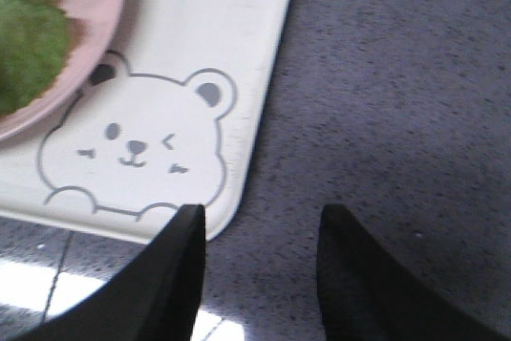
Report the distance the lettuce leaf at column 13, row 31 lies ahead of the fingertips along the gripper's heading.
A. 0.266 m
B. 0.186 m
B. 0.186 m
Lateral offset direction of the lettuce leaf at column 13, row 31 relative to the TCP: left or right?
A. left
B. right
A. left
